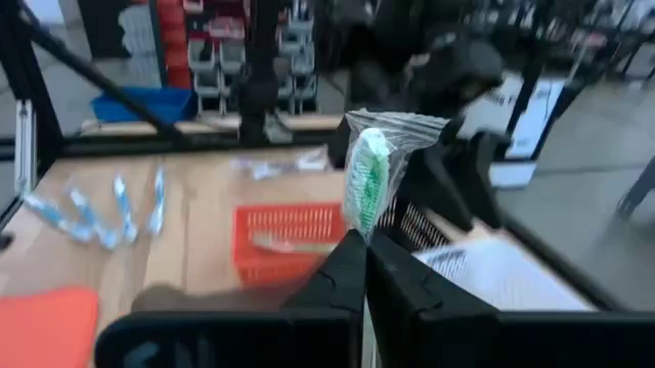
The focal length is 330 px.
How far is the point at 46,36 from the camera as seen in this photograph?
1.630ft

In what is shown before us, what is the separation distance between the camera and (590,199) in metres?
2.407

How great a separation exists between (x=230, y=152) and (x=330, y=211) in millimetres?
314

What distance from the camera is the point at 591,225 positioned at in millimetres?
2120

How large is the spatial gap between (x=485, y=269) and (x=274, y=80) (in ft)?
1.542

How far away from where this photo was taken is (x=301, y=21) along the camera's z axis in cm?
204.9

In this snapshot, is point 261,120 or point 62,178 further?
point 261,120

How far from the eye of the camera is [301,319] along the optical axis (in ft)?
0.113

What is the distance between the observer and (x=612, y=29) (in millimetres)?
2402

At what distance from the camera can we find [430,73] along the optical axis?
0.882ft

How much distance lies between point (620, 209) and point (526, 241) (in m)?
2.537

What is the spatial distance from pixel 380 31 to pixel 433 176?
148 millimetres

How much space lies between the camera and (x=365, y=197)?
11.1 centimetres

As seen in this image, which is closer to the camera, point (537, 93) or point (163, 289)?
point (163, 289)

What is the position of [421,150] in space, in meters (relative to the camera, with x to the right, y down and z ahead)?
(0.069, -0.026, 0.248)

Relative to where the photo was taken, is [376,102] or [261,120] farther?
[261,120]

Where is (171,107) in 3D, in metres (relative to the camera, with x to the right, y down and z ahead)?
(-0.959, -0.473, 2.003)

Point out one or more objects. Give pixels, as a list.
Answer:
- clear wrapper (370,182)
